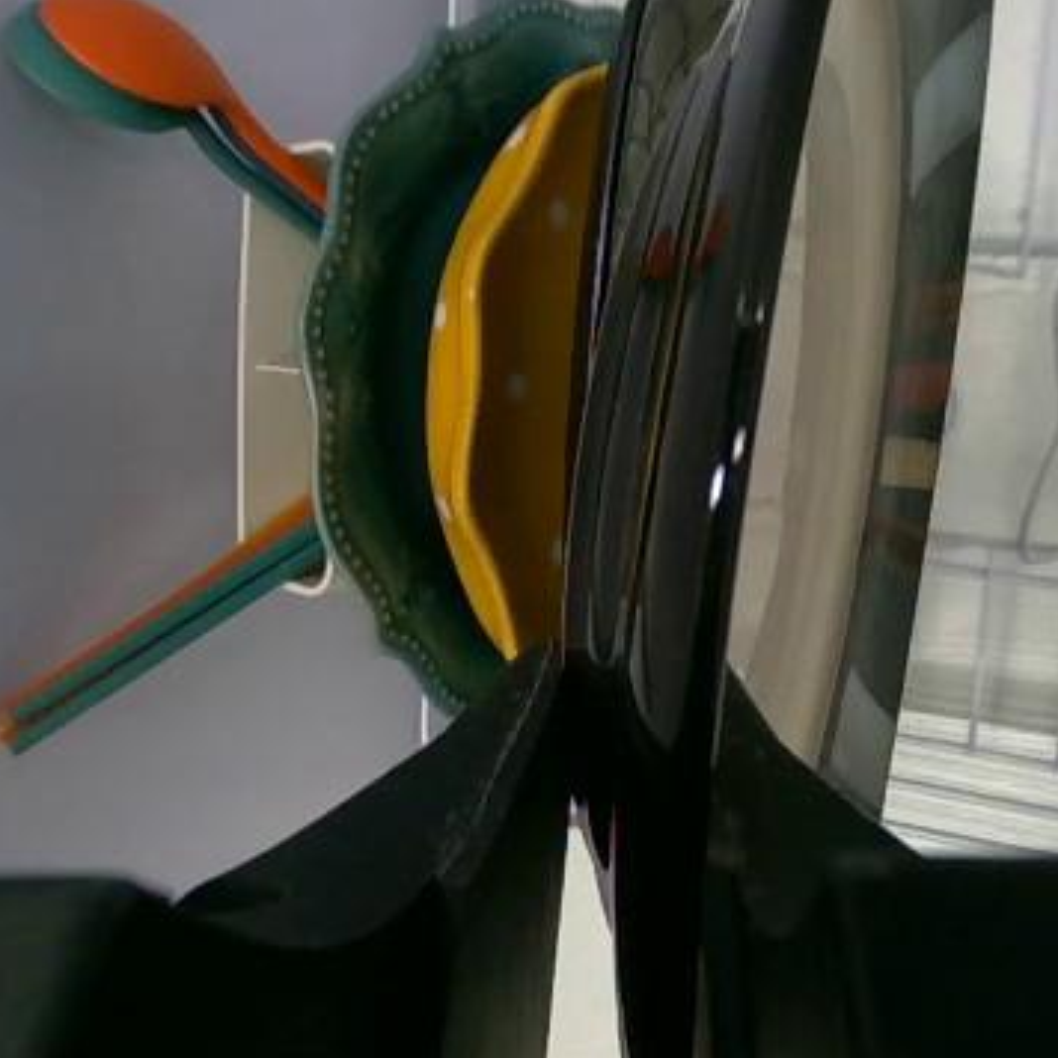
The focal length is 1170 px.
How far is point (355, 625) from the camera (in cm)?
44.7
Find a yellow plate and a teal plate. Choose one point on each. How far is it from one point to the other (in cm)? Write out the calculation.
Yellow plate: at (509, 286), depth: about 26.2 cm
Teal plate: at (417, 153), depth: about 27.7 cm
Gap in the image plane: about 4.3 cm
Depth gap = 27.7 - 26.2 = 1.5 cm
Total distance = sqrt(gap in the image plane^2 + depth gap^2) = sqrt(4.3^2 + 1.5^2) = 4.6 cm
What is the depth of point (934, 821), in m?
0.426
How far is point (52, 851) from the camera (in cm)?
32.9
